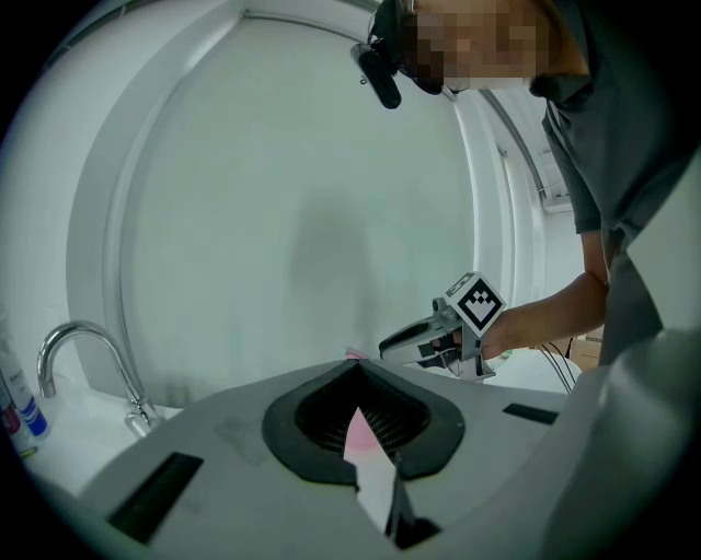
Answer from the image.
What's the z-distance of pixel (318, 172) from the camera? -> 437 millimetres
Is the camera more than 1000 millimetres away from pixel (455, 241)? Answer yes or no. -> No
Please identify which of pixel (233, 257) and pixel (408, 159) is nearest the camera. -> Pixel (233, 257)
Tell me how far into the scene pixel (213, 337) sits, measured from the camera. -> 353 millimetres
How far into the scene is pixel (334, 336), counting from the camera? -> 513 millimetres
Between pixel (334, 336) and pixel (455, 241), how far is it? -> 740 millimetres
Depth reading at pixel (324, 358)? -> 505 millimetres
